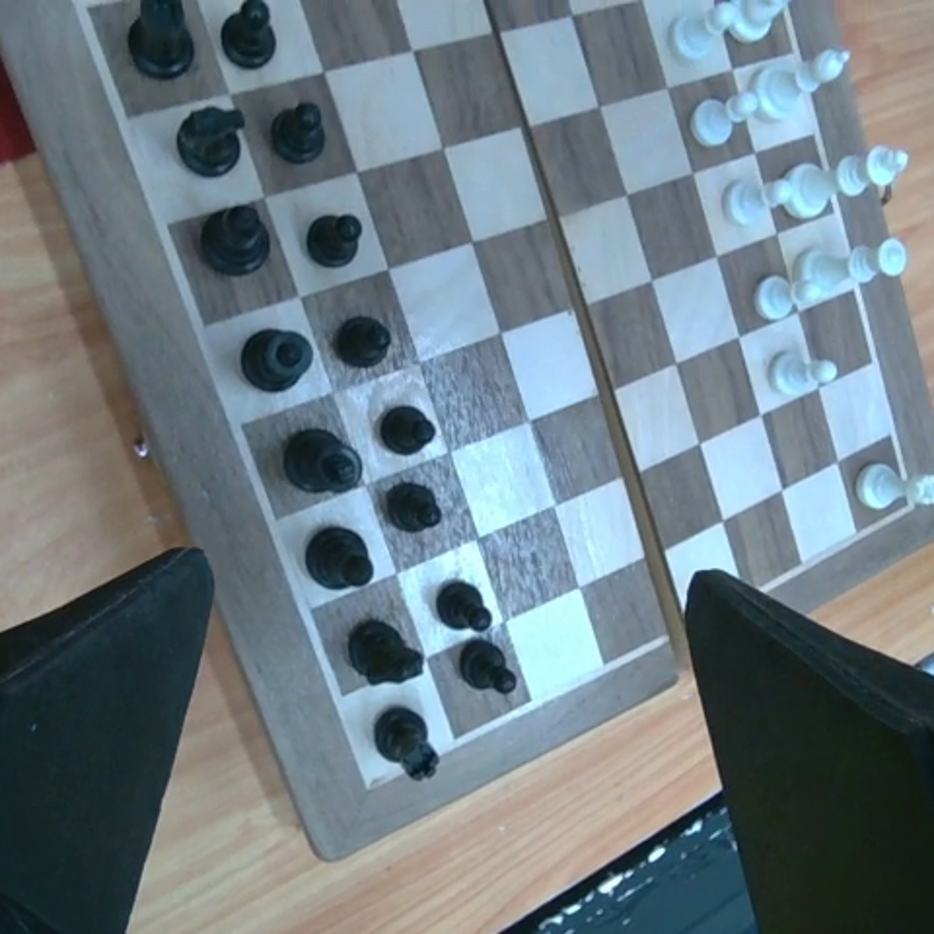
Hey, is the wooden chessboard at [619, 467] within 12 cm of your fingertips right now? No.
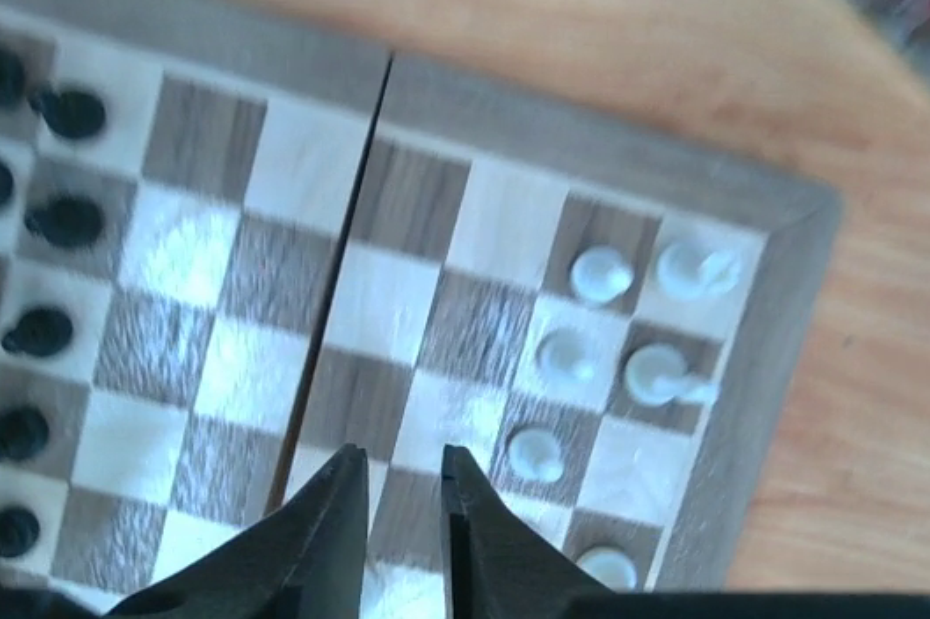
Hey, is the wooden chessboard at [356, 197] within 20 cm of your fingertips right now? Yes.
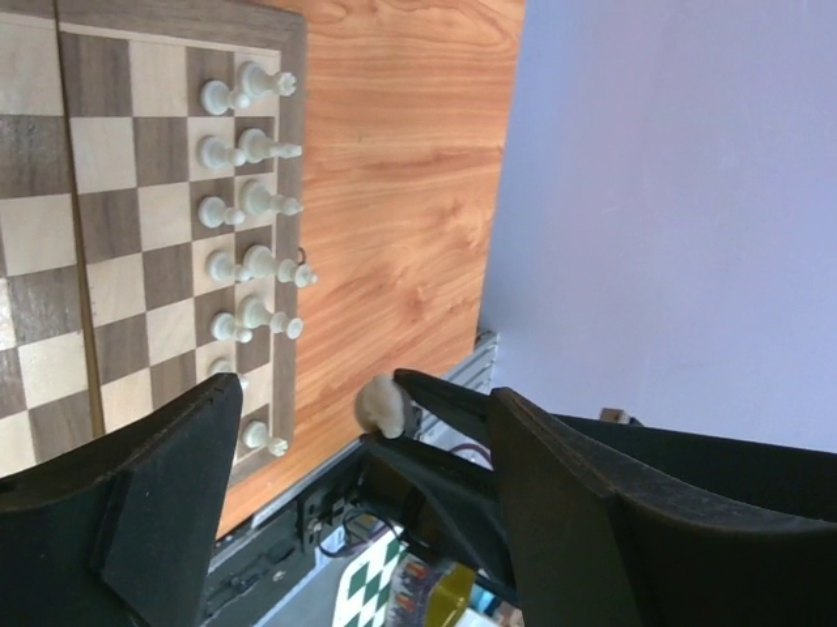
Hey, is the wooden chessboard at [20, 116] within 40 cm of your fingertips right now? Yes.
